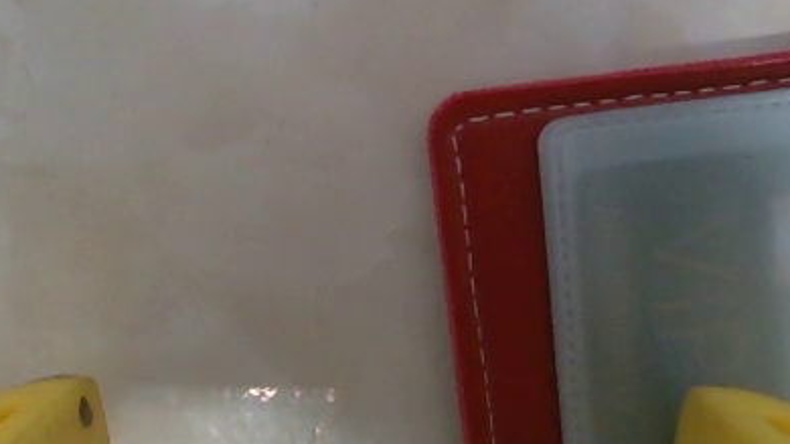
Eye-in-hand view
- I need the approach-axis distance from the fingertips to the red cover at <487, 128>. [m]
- 0.016 m
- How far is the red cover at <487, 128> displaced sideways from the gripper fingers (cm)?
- right 1.1 cm
